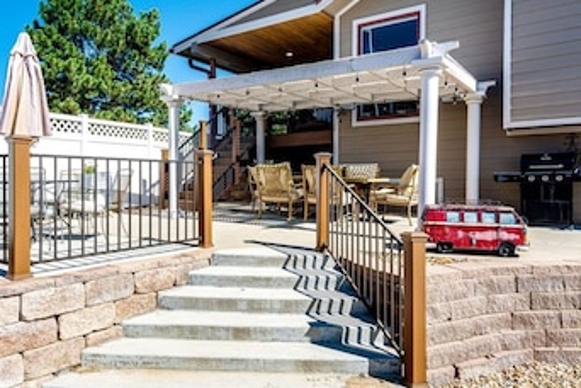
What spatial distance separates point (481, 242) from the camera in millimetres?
4822

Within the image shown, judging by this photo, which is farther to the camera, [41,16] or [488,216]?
[41,16]

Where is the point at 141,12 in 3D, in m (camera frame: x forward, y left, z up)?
(19.92, 6.86, 8.21)

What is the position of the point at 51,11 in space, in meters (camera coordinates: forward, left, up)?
(17.70, 9.86, 7.47)

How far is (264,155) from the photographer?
11.4 m

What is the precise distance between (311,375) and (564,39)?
707cm

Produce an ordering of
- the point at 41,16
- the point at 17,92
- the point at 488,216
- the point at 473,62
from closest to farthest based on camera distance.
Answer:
the point at 17,92 < the point at 488,216 < the point at 473,62 < the point at 41,16

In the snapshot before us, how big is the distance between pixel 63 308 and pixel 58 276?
0.82 feet

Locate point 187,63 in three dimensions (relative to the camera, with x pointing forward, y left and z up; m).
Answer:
(11.68, 2.79, 3.44)

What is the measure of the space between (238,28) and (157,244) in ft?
23.3

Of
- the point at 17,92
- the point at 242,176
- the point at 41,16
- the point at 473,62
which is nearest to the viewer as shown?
the point at 17,92

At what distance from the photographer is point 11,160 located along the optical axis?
313 cm

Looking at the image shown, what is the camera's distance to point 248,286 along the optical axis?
164 inches

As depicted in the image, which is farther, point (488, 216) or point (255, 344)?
point (488, 216)

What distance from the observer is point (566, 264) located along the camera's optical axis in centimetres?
436

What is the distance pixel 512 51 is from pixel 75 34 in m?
17.1

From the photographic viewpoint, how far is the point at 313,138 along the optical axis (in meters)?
11.2

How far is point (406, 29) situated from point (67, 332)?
8399 millimetres

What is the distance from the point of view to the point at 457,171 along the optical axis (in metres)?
8.49

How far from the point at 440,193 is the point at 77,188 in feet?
20.6

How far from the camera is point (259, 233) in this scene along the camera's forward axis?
19.9ft

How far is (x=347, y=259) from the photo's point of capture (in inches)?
176

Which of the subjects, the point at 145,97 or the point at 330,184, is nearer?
the point at 330,184
